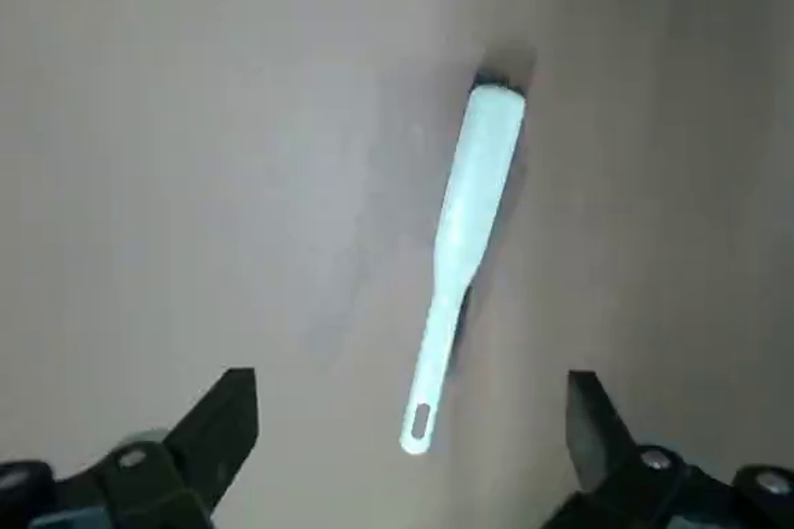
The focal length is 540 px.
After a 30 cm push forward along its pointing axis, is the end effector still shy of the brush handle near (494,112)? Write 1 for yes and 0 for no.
0
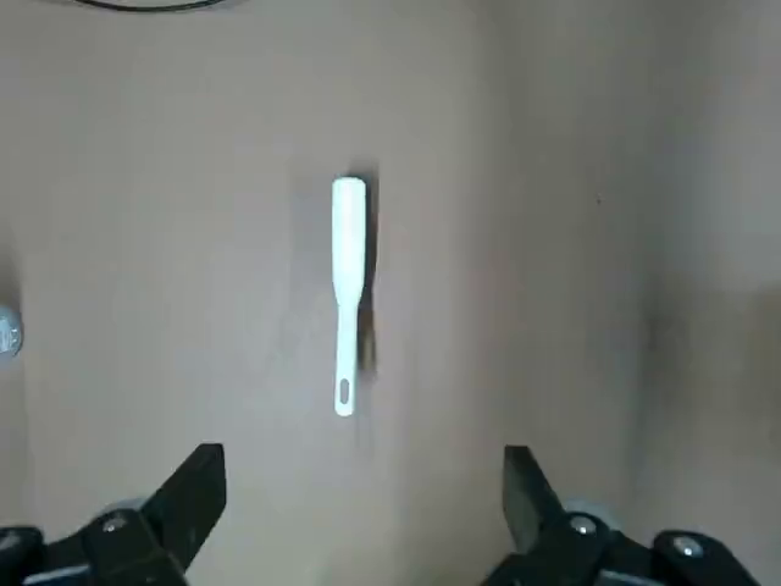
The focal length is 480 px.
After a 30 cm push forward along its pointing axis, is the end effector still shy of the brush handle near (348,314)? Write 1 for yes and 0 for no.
1
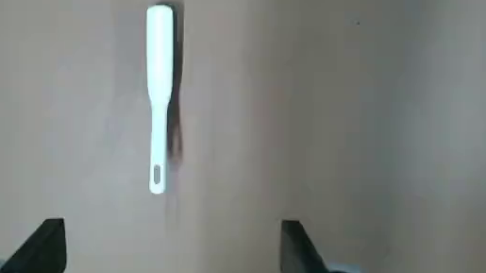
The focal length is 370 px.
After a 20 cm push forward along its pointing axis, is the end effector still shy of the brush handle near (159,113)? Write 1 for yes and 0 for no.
1
